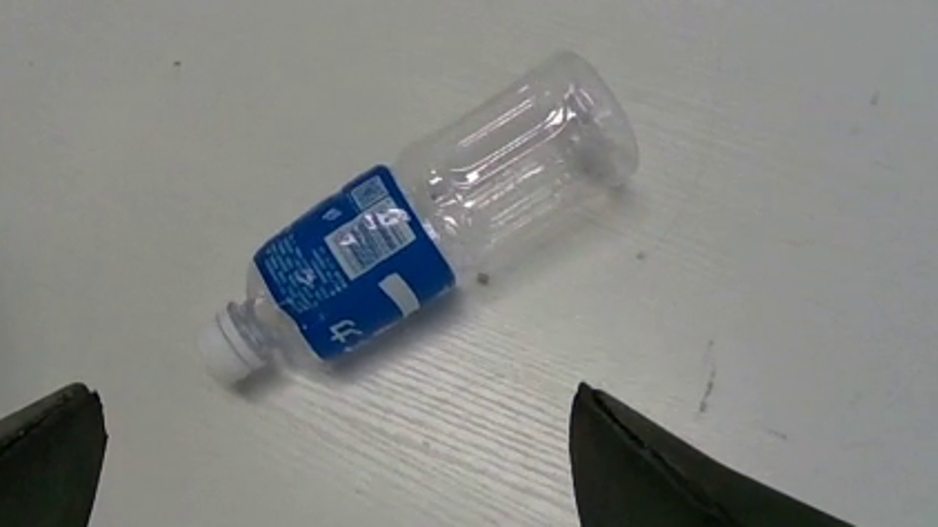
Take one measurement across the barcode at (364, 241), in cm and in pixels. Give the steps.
Real size ≈ 3.4 cm
Edge pixels: (338, 259), (406, 213)
Size in the image = sqrt((406 - 338)^2 + (259 - 213)^2) = 82 px
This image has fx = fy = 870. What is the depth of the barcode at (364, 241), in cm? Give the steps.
Distance = focal length * real size / size in the image = 870 * 3.4 / 82 = 36.1 cm
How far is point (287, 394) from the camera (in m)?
0.41
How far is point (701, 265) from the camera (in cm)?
39.7
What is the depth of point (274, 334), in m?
0.39
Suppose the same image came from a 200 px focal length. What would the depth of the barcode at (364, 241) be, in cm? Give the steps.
Distance = focal length * real size / size in the image = 200 * 3.4 / 82 = 8.3 cm
